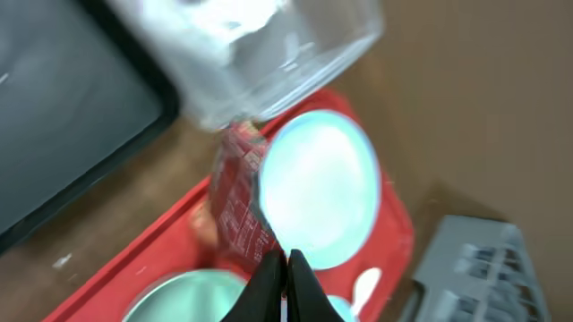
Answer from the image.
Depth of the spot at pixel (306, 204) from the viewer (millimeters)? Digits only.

343

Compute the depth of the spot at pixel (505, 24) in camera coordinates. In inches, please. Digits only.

13

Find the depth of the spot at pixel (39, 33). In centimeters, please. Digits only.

21

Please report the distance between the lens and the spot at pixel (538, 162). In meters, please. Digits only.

0.40

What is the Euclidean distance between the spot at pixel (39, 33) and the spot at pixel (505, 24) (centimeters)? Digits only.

45

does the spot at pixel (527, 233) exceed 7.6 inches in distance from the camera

yes

